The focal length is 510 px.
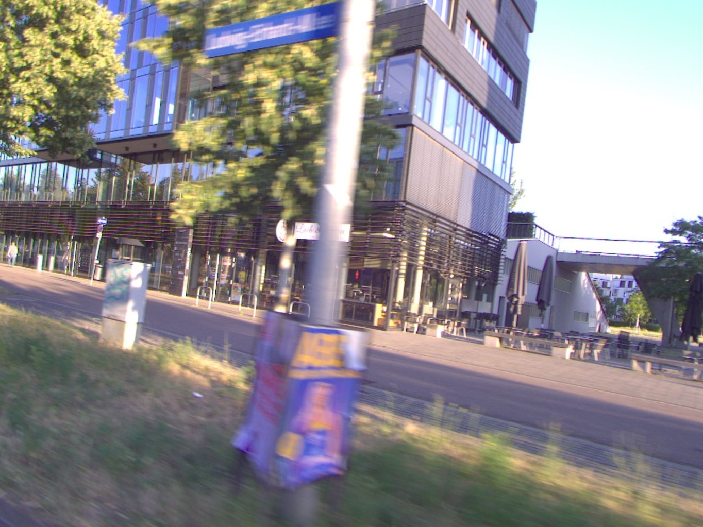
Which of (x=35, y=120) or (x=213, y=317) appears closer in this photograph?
(x=35, y=120)

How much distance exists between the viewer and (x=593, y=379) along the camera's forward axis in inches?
527

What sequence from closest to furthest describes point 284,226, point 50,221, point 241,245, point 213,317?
1. point 284,226
2. point 213,317
3. point 241,245
4. point 50,221

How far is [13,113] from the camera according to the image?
935 centimetres

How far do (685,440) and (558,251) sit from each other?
34240 millimetres

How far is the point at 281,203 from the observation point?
5.12 metres

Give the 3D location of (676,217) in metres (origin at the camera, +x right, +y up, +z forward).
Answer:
(18.78, 2.53, 30.11)

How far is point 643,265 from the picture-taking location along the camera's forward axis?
36.6 m

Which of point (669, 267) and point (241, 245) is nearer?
point (241, 245)

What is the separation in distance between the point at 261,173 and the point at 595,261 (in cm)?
3778

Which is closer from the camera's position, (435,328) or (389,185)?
(389,185)

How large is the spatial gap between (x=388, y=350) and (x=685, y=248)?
23.0m

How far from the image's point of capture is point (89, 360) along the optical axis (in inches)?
262

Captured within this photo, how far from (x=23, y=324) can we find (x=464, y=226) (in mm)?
19648

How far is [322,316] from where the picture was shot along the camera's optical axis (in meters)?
2.90

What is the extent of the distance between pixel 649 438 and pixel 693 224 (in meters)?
28.0

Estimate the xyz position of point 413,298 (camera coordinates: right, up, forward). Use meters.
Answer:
(2.76, -1.51, 22.67)

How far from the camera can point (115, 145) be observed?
97.4ft

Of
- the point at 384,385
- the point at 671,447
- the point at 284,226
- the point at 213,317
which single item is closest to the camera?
the point at 284,226

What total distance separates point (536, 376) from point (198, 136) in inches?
427

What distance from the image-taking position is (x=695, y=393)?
1294cm

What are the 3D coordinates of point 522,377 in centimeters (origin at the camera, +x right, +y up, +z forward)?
(425, -273, 1261)

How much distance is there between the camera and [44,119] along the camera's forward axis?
11268 millimetres
